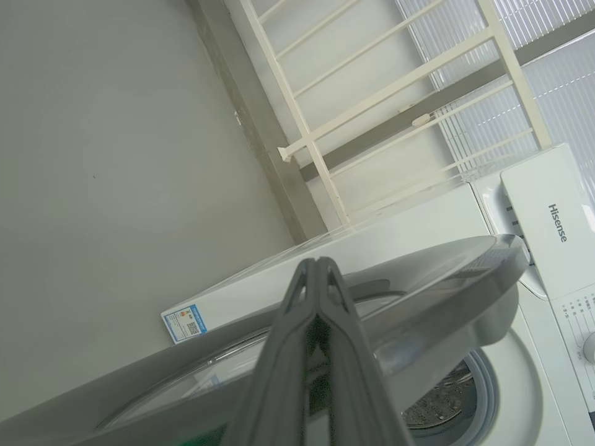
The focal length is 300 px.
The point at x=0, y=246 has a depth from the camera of 0.50 meters.
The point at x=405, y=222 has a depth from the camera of 0.46 meters.
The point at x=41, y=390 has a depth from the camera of 0.49 meters.
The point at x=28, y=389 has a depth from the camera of 0.47 meters.
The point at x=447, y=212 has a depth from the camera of 0.44 meters.
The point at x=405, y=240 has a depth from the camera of 0.46 meters.
